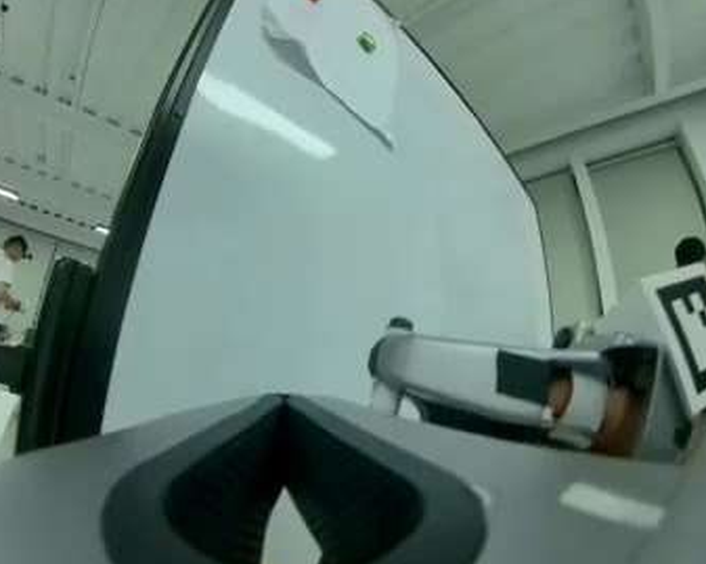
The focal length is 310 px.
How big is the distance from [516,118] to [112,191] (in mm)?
4100

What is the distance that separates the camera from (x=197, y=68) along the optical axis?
6.71 inches

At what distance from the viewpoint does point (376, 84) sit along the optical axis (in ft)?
1.14

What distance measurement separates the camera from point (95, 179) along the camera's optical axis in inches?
104.02

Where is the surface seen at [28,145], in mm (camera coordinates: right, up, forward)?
(-3221, 1331, 1957)

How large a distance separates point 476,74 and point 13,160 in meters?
4.62

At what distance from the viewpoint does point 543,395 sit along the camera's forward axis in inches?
4.86

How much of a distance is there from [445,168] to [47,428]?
51.6cm

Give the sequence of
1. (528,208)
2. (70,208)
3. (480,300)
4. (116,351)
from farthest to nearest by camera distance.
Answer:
1. (70,208)
2. (528,208)
3. (480,300)
4. (116,351)

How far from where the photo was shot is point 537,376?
0.413ft

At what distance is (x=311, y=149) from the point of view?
0.814 feet

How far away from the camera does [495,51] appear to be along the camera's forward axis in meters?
1.48

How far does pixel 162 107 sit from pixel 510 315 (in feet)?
2.12

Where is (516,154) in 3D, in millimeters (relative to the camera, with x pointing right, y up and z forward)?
(1240, 909, 2177)

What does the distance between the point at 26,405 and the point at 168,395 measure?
7.0cm

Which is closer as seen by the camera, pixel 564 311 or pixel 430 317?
pixel 430 317

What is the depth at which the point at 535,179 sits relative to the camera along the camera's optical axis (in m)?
2.15

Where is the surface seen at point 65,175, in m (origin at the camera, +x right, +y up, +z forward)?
(-3.223, 1.175, 2.536)

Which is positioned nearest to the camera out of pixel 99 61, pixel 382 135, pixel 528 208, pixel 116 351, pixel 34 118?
pixel 116 351

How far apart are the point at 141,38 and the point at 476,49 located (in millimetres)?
1972

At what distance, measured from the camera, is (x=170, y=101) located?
155 millimetres

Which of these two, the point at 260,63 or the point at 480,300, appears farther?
the point at 480,300

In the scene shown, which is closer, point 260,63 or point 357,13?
point 260,63
